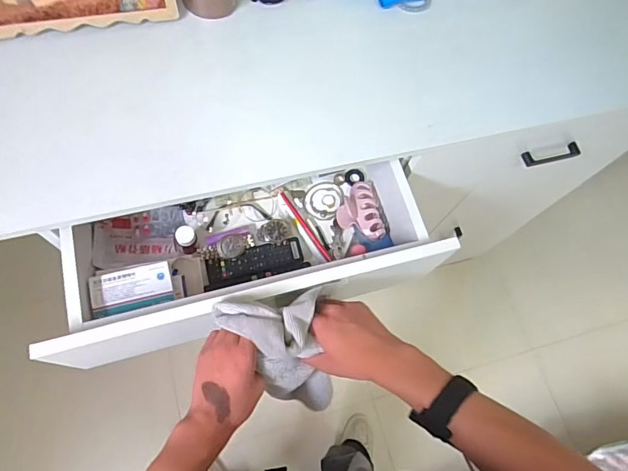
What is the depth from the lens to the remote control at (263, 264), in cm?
70.4
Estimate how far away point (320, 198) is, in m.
0.762
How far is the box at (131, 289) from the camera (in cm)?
60.4
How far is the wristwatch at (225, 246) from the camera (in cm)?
70.3
